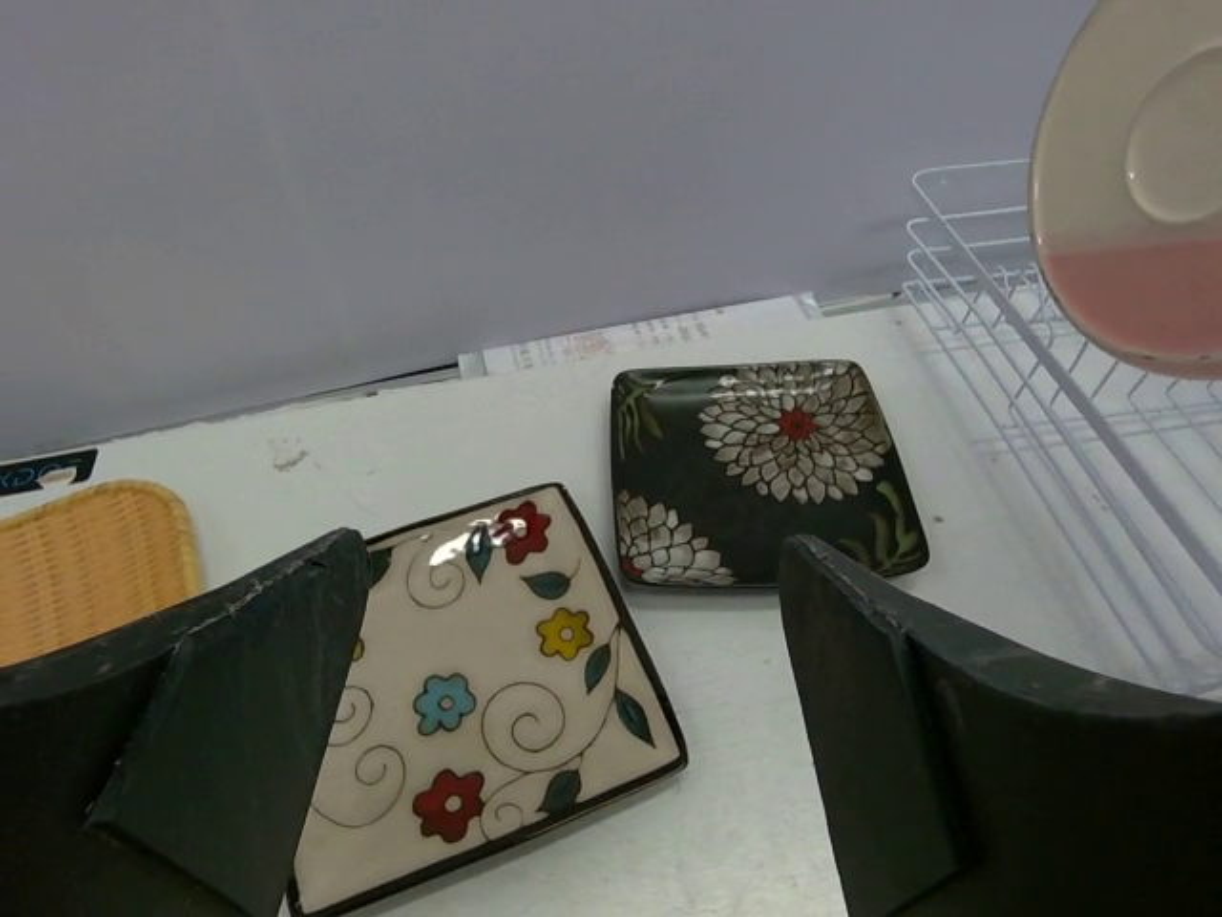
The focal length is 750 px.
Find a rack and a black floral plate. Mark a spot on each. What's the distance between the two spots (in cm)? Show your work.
Rack: pixel (1114, 444), depth ~ 47.4 cm
Black floral plate: pixel (736, 459), depth ~ 53.6 cm
Gap across the image ~ 23.1 cm
Depth gap = 53.6 - 47.4 = 6.2 cm
Total distance = sqrt(gap across the image**2 + depth gap**2) = sqrt(23.1**2 + 6.2**2) = 23.9 cm
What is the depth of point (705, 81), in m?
0.52
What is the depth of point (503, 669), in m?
0.44
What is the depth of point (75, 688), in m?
0.07
